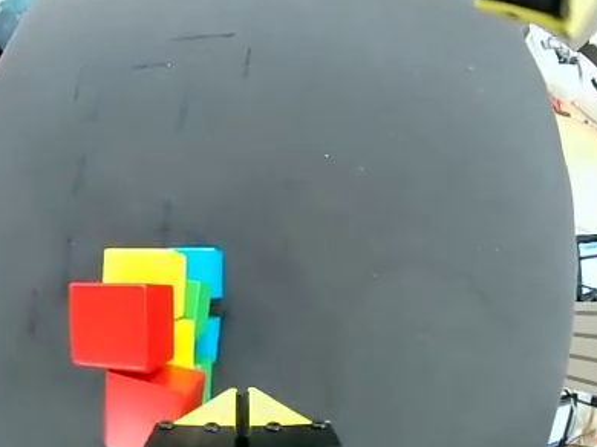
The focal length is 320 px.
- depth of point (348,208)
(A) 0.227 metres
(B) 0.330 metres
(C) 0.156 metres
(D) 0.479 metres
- (A)
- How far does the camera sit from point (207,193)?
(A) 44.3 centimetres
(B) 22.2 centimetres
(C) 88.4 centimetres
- (B)
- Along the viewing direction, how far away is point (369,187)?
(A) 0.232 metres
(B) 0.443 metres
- (A)
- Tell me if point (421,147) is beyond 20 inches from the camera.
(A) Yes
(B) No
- (B)
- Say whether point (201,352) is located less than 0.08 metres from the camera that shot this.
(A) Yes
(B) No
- (B)
